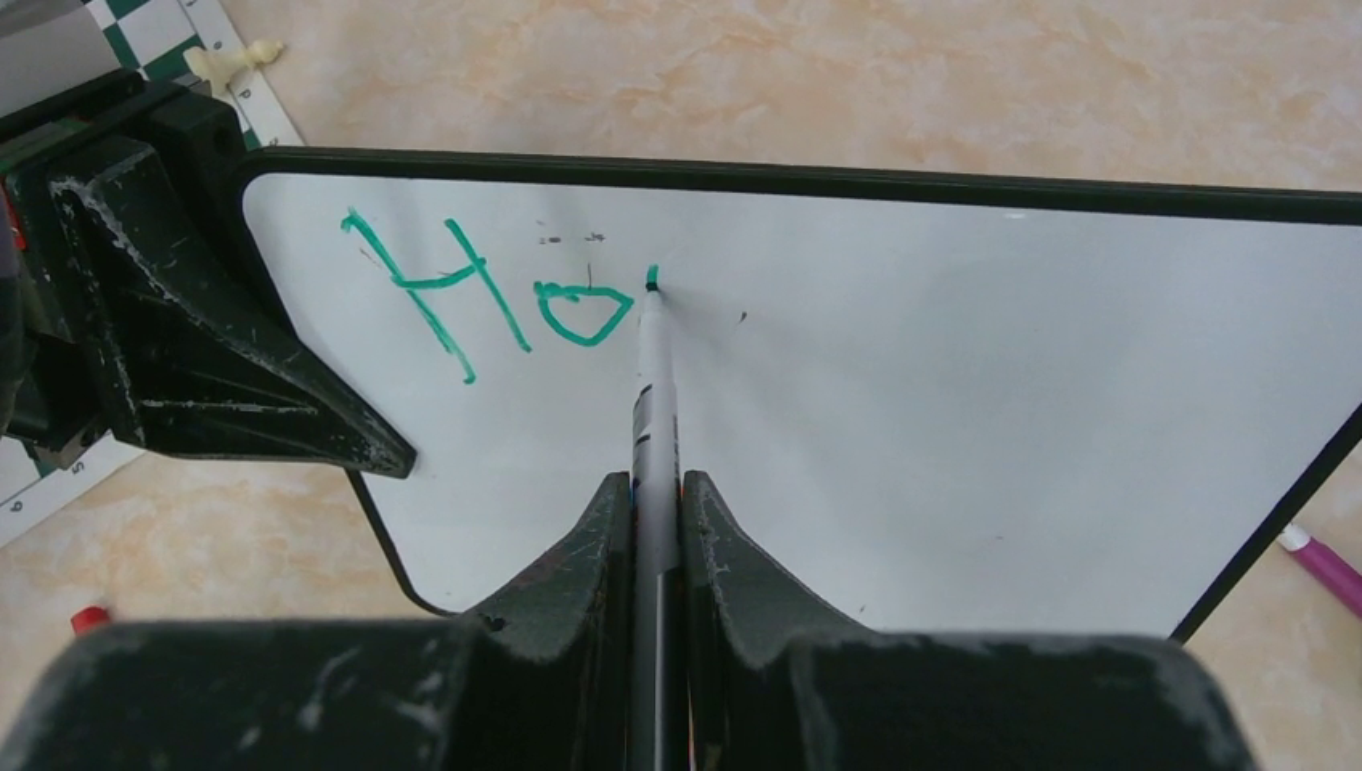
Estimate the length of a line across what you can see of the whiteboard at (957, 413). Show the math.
Physical size ~ 28.1 cm
Edges: (357, 389), (1338, 429)
Apparent size = sqrt((1338 - 357)**2 + (429 - 389)**2) = 982 px
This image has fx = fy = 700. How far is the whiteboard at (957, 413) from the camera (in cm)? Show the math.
Depth = focal length * physical size / apparent size = 700 * 28.1 / 982 = 20.0 cm
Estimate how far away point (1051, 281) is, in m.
0.166
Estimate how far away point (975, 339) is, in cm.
18.0
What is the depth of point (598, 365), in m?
0.203
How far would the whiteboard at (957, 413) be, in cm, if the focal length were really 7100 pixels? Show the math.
Depth = focal length * physical size / apparent size = 7100 * 28.1 / 982 = 203.2 cm
